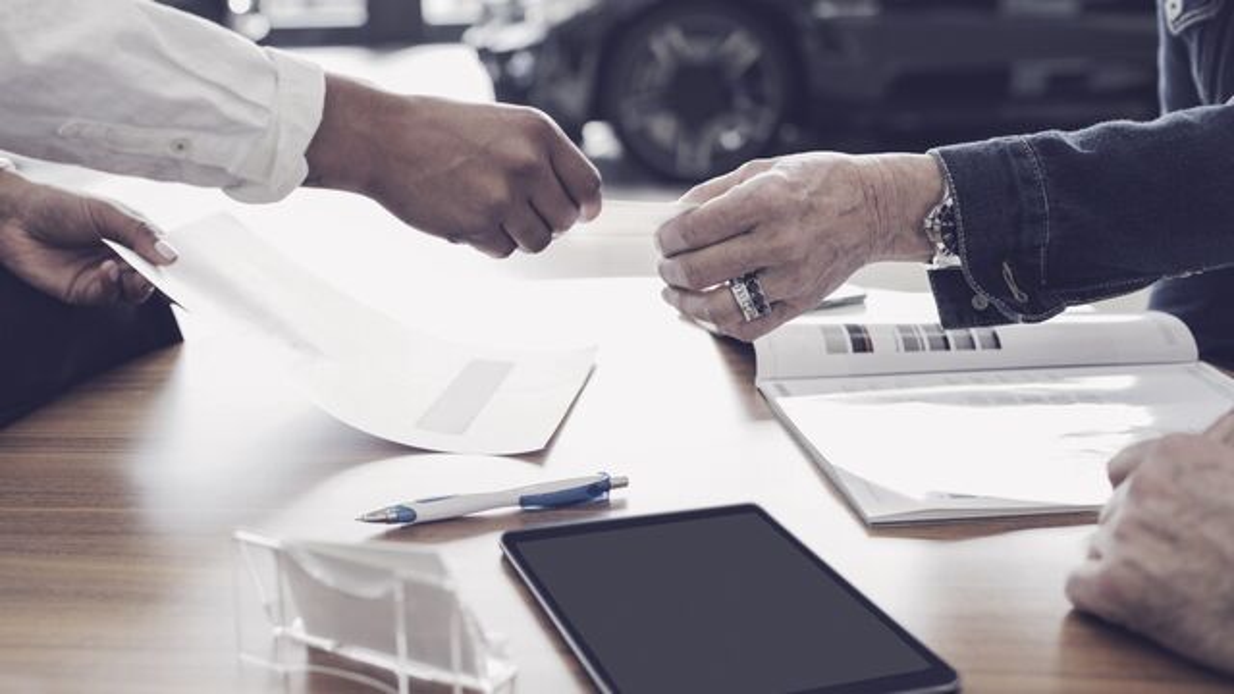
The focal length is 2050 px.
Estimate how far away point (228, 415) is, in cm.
111.7
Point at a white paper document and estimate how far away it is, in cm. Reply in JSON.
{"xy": [371, 351], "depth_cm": 115.6}
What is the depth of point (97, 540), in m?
0.96
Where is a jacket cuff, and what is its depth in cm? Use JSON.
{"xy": [997, 234], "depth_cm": 109.9}
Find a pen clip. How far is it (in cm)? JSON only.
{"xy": [569, 496], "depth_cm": 97.0}
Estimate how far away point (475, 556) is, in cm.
92.8
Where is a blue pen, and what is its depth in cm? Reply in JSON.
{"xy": [502, 500], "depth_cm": 96.1}
